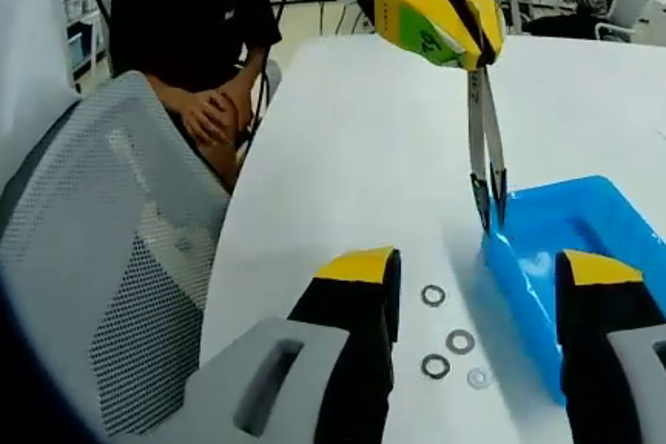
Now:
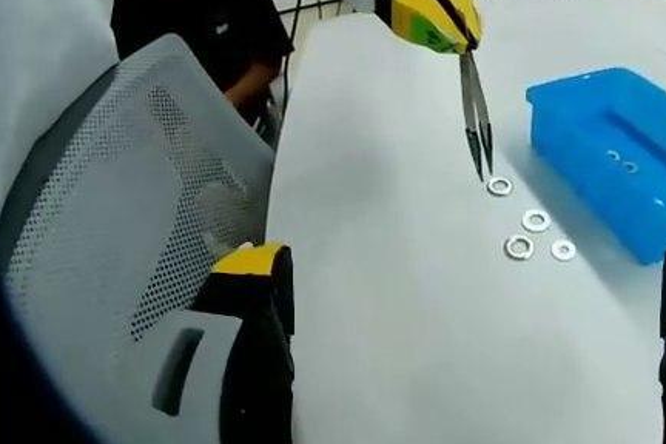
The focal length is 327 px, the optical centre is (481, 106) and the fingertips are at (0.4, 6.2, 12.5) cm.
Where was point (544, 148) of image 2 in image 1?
[492, 260]
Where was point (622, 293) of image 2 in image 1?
[528, 433]
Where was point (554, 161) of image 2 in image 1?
[498, 276]
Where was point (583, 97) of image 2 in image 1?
[551, 206]
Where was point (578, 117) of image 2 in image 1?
[540, 228]
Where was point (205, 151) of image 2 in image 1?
[160, 197]
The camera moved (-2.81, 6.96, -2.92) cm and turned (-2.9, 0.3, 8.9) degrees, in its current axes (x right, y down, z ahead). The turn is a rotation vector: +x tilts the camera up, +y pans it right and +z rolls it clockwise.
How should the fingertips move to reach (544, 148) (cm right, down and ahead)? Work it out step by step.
In image 1: (492, 260)
Lens distortion: too large to triangulate
Estimated depth ≈ 26.3 cm
Right of the camera = (x - centre x) × depth / focal length = (544 - 481) × 26.3 / 327 = 5.1 cm
Down from the camera = (y - centre y) × depth / focal length = (148 - 106) × 26.3 / 327 = 3.4 cm
From the fingertips = (right, down, depth) - fingertips = (5.1, 3.4, 26.3) - (0.4, 6.2, 12.5) = (4.7, -2.8, 13.8) cm
Between the fingers? no
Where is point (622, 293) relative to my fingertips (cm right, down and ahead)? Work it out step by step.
In image 1: (528, 433)
Lens distortion: too large to triangulate
Estimated depth ≈ 15.8 cm
Right of the camera ≈ 8.4 cm
Down from the camera ≈ 11.1 cm
From the fingertips = (right, down, depth) - fingertips = (8.4, 11.1, 15.8) - (0.4, 6.2, 12.5) = (8.0, 4.9, 3.3) cm
Between the fingers? no
